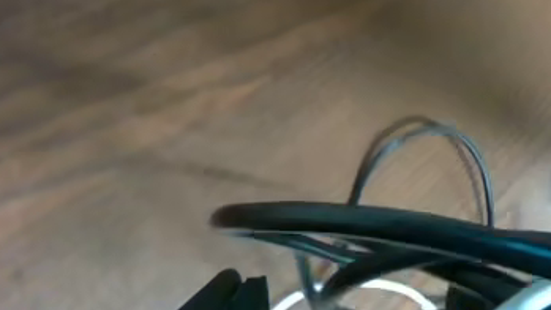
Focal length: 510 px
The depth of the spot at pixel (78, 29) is 11.0 inches.
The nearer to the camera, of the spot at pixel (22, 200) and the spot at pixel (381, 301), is the spot at pixel (22, 200).
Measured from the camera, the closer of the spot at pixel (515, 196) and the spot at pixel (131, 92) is the spot at pixel (131, 92).
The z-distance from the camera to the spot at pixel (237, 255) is 11.3 inches.
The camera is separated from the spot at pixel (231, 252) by 11.3 inches.
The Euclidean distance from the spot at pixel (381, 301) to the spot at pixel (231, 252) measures 3.9 inches.
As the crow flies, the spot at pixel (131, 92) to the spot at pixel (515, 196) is 11.1 inches.
